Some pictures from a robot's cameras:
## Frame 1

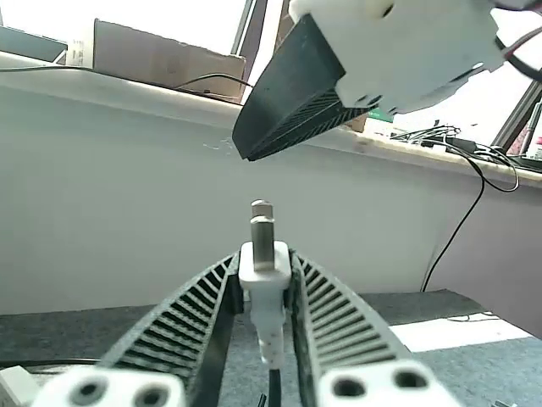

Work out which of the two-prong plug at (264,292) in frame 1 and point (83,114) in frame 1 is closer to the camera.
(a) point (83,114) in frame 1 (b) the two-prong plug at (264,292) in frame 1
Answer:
b
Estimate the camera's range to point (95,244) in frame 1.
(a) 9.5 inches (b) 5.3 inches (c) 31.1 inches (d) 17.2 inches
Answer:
d
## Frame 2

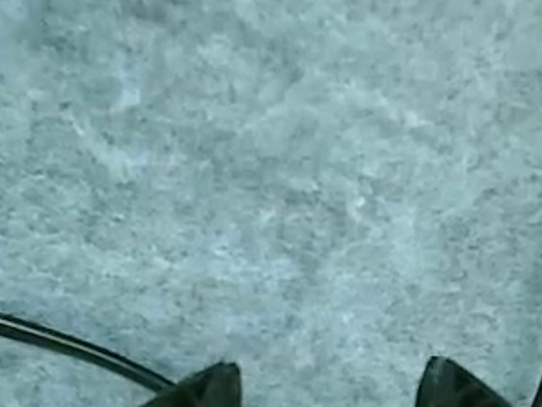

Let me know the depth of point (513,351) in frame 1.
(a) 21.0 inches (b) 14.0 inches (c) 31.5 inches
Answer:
a
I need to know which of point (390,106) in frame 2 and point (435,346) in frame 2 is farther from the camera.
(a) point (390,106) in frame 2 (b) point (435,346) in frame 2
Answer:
b
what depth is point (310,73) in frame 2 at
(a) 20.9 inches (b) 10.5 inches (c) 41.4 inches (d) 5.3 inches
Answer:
d
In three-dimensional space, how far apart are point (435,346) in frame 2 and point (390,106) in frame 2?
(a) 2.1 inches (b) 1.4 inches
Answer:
a
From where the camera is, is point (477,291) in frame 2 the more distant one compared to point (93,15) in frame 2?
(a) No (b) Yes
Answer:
b
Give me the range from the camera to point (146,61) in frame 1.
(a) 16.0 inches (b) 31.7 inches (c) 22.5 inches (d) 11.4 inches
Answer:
a
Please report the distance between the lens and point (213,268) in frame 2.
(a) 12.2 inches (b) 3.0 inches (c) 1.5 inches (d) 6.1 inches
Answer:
d
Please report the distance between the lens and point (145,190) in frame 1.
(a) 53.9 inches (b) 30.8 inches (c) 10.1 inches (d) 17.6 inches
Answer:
d
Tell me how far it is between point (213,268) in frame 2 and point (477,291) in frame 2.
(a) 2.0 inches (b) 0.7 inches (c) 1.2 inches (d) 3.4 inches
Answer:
a
